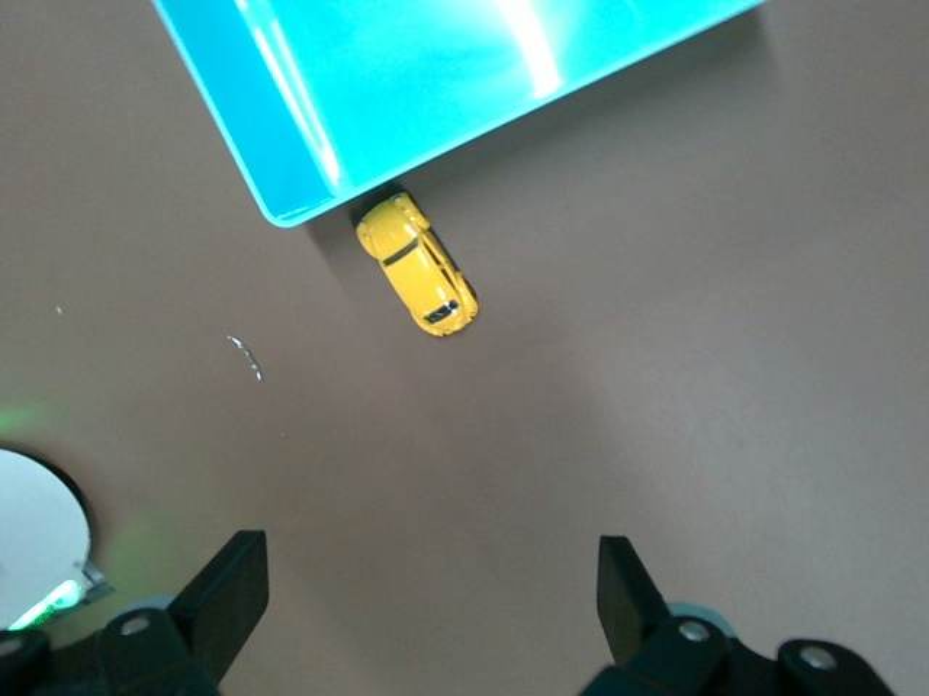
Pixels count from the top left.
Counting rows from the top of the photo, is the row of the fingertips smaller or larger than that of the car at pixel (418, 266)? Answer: larger
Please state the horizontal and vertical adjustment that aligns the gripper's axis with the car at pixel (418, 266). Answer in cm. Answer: 2.5 left, then 10.3 up
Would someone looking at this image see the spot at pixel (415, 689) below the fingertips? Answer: yes
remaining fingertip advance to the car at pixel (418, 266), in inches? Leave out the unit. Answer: 9.2
